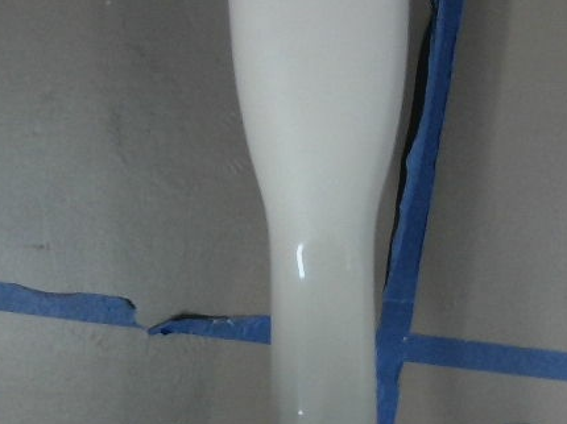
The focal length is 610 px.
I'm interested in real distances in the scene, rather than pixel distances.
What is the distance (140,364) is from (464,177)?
0.12 metres

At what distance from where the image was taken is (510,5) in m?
0.17

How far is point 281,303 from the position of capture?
0.13 metres

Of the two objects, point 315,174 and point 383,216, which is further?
point 383,216

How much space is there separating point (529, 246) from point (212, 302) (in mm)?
101

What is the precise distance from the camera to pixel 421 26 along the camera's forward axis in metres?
0.17

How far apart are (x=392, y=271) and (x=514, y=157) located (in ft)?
0.17

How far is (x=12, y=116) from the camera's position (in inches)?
7.47

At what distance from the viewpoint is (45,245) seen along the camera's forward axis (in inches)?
7.77

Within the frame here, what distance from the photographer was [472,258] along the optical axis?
0.615 ft

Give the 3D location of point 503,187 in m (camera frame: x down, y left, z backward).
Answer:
(-0.007, -0.066, -0.182)

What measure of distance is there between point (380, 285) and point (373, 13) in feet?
0.30

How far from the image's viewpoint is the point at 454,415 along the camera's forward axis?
0.20 m

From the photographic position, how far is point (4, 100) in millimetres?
189

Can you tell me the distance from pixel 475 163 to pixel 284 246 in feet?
0.26

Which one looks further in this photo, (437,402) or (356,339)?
(437,402)

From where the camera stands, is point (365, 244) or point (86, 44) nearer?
point (365, 244)

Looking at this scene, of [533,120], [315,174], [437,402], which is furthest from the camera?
[437,402]

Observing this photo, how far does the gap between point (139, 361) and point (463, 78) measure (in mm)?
137

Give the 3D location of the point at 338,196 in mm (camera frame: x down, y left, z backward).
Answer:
(-3, -12, -129)

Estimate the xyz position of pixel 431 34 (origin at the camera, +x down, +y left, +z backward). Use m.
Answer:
(-0.051, -0.043, -0.174)

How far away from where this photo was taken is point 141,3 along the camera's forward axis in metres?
0.18

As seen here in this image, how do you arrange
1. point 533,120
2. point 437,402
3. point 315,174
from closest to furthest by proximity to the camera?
point 315,174 → point 533,120 → point 437,402
